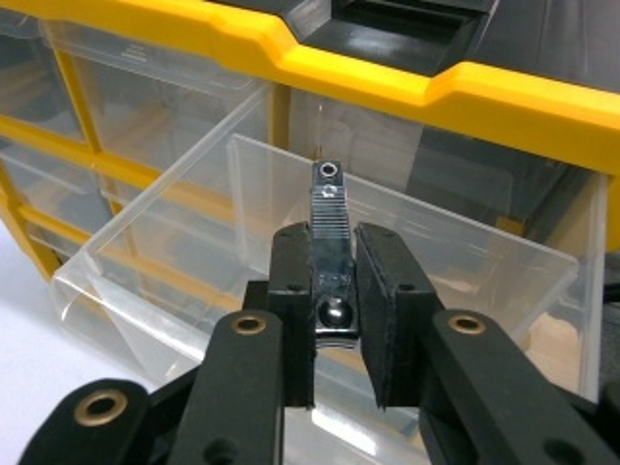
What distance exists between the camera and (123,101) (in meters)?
0.212

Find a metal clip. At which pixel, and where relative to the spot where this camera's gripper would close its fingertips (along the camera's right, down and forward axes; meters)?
(328, 219), offset (-0.001, -0.010, -0.005)

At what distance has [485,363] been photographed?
0.203 feet

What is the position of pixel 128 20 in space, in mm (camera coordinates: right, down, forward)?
(-73, -86, 168)

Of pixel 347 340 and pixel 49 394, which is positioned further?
pixel 49 394

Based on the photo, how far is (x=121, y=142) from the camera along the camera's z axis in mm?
235

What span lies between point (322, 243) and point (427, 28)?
0.125m

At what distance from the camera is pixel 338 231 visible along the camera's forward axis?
0.106 meters

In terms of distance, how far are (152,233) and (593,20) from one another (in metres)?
0.188

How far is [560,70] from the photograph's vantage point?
0.138 m

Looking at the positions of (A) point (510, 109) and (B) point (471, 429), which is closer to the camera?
(B) point (471, 429)

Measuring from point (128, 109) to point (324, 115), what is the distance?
4.31 inches

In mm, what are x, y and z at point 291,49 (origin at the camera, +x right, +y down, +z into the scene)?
(-7, -66, 152)

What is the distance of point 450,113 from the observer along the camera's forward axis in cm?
13.5

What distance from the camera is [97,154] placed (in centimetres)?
24.8

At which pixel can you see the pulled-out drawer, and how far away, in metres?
[429, 241], 0.135 metres

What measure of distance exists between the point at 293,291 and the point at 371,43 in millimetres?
124

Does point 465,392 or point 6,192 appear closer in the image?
point 465,392

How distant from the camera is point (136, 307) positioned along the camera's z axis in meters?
0.101
